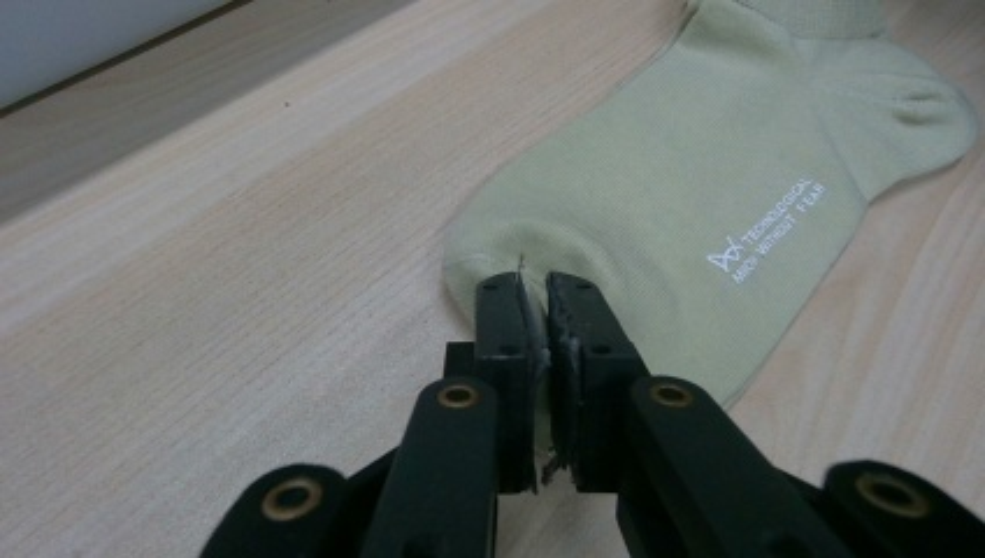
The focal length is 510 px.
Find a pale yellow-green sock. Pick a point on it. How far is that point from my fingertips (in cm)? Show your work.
Where the fingertips would meet: at (535, 312), depth: about 11.4 cm
Pale yellow-green sock: at (693, 196), depth: about 14.4 cm
Forward = object depth - fingertip depth = 14.4 - 11.4 = 3.0 cm
Right of the fingertips: about 4.8 cm
Down from the fingertips: about -3.1 cm
Straight-line distance = sqrt(forward^2 + right^2 + down^2) = sqrt(3.0^2 + 4.8^2 + (-3.1)^2) = 6.5 cm
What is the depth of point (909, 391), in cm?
12.5
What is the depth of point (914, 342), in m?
0.132
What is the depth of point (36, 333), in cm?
10.7
